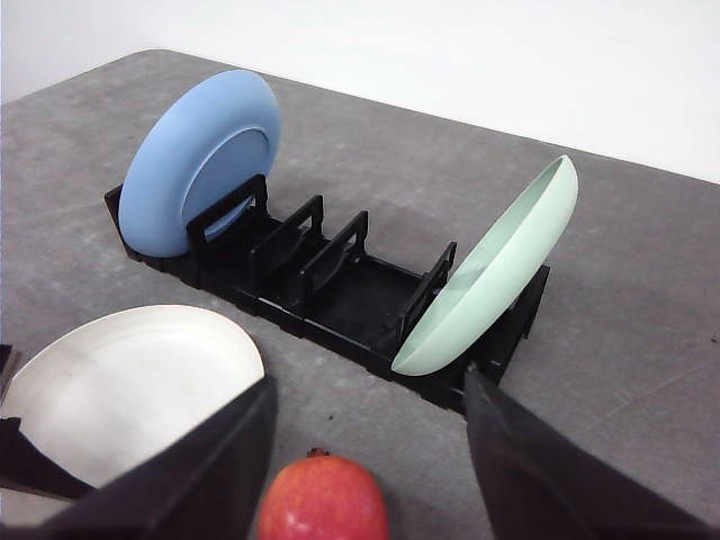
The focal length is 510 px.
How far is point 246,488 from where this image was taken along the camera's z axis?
101 mm

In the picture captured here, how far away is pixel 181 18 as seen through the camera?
0.926m

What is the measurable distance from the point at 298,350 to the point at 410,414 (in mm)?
114

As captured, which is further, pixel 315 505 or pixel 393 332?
pixel 393 332

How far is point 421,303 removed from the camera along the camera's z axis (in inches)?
16.22

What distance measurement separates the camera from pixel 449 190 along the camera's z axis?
0.636 metres

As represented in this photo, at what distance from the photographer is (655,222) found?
590 mm

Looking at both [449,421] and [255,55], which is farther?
[255,55]

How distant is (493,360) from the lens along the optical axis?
13.71 inches

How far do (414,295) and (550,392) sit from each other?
14.0 cm

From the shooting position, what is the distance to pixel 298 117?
77.7cm

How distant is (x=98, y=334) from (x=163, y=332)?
0.171 feet

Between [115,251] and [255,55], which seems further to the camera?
[255,55]

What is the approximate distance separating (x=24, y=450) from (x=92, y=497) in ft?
0.848

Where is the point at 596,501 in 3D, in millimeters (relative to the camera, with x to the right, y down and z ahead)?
(32, 33, 72)

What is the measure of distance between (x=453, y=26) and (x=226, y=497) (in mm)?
734

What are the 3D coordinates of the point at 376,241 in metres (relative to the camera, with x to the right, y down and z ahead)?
(0.007, -0.030, 0.562)

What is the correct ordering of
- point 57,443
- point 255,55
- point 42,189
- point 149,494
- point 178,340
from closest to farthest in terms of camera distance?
point 149,494 < point 57,443 < point 178,340 < point 42,189 < point 255,55

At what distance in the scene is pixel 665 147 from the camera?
2.167 ft

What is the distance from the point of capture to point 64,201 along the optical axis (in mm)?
613

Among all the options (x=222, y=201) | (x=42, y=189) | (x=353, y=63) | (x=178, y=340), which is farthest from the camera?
(x=353, y=63)

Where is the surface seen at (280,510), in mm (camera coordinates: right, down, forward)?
(-49, 133, 281)

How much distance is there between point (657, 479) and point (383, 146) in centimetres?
51.1
